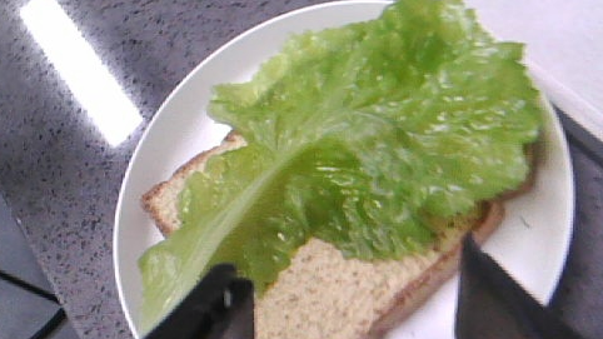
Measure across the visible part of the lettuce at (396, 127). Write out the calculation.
True size ≈ 14.0 cm
Edges: (180, 202), (531, 82)
Size in the image = √((531 − 180)² + (202 − 82)²) = 371 px
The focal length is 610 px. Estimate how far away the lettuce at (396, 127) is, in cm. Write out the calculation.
Depth = focal length × true size / size in the image = 610 × 14.0 / 371 = 23.0 cm
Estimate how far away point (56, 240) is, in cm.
29.0
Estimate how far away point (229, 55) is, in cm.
28.9
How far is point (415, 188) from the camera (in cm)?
21.3
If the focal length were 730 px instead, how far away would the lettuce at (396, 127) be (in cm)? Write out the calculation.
Depth = focal length × true size / size in the image = 730 × 14.0 / 371 = 27.5 cm
